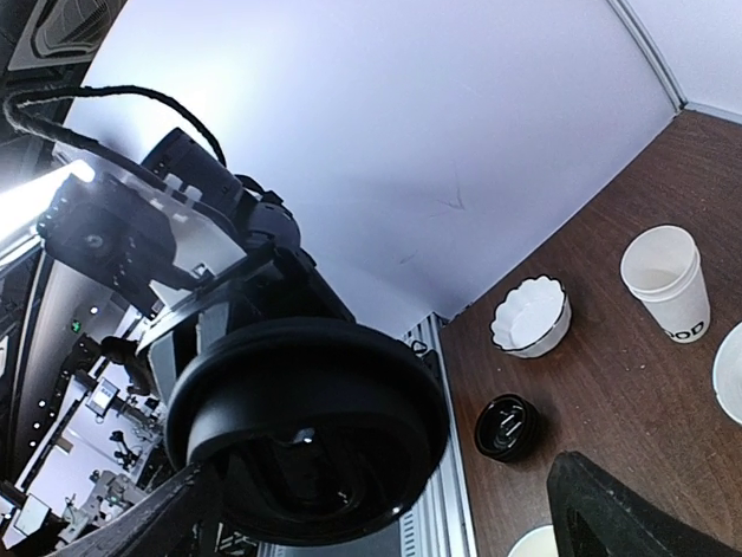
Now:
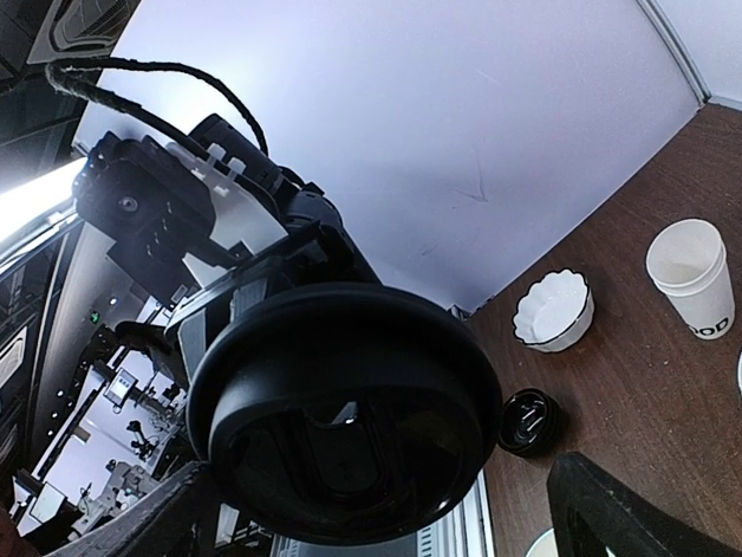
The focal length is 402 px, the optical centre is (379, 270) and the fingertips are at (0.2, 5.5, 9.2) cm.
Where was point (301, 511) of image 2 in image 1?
[274, 519]
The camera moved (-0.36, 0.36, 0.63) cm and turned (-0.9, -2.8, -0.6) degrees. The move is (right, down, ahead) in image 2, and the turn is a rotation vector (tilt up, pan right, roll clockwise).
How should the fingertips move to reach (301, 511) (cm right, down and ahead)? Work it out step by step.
Match in image 1: (274, 519)
Lens distortion: too large to triangulate
Estimated depth ≈ 9.3 cm
Right of the camera ≈ -2.1 cm
Down from the camera ≈ 6.5 cm
Offset = (right, down, depth) − fingertips = (-2.1, 6.5, 9.3) − (0.2, 5.5, 9.2) = (-2.3, 1.0, 0.1) cm
Between the fingers? maybe
